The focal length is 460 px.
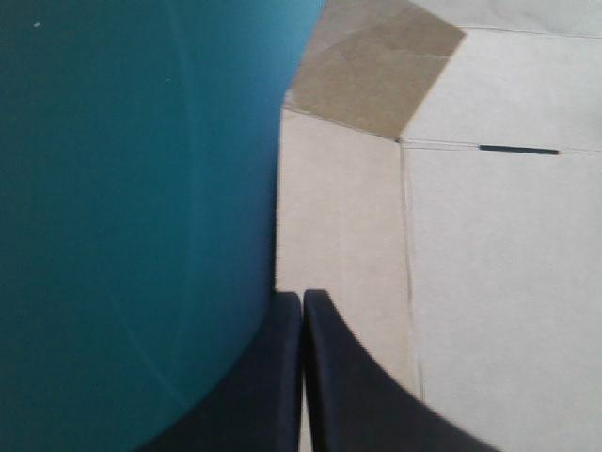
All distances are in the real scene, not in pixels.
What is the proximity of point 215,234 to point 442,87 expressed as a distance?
0.651ft

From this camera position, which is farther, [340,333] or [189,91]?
[189,91]

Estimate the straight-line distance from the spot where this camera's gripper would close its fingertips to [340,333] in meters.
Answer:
0.03

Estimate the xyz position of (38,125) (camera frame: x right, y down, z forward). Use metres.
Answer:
(-0.178, -0.053, 0.323)

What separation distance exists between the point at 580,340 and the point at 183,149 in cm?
28.9

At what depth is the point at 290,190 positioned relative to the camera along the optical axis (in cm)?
31.6

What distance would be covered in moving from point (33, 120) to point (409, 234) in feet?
0.89

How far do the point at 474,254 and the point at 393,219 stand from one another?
5.8 centimetres

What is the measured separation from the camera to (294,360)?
0.280 ft

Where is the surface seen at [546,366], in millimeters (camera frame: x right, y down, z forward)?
(157, 103, 295)

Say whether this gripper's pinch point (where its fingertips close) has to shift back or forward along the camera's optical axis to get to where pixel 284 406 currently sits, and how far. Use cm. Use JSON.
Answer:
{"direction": "back", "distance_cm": 5.1}

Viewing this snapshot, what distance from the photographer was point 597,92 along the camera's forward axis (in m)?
0.35

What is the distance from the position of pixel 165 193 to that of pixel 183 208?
17 mm

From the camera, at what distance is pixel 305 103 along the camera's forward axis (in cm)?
33.1

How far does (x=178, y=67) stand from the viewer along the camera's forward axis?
342 mm

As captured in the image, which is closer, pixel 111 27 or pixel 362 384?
pixel 362 384

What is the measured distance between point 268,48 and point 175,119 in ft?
0.29

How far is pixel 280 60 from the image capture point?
1.139 feet

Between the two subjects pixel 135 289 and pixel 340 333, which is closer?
pixel 340 333

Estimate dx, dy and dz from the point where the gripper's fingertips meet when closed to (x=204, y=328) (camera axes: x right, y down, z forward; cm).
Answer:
(-5.9, 4.6, 16.8)

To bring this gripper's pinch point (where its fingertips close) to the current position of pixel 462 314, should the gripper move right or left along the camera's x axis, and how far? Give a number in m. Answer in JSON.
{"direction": "right", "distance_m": 0.105}

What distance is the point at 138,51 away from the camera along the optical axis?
345 millimetres

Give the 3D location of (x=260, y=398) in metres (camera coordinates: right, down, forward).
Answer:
(-0.006, 0.030, 0.071)

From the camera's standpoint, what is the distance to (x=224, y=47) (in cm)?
34.8

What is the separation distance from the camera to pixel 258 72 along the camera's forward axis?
13.52 inches
